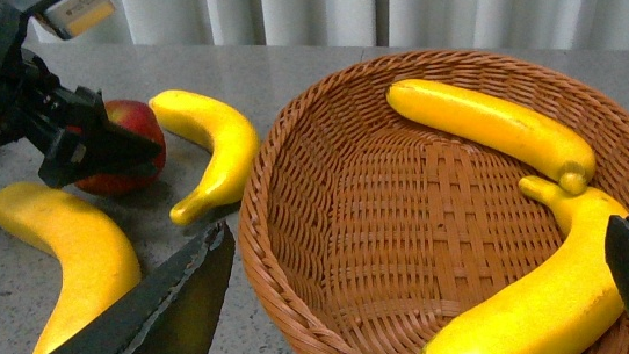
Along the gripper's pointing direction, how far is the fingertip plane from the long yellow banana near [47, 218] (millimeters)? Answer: ~142 millimeters
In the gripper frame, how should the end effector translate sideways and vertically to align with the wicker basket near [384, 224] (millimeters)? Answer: right: 2 millimeters, down: 142 millimeters
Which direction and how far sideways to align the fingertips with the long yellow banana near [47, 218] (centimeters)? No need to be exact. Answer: left: 21 centimeters
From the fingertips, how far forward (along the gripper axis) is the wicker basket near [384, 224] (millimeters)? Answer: ~159 millimeters
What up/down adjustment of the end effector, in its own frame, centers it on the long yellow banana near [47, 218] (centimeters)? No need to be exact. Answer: down: 12 centimeters
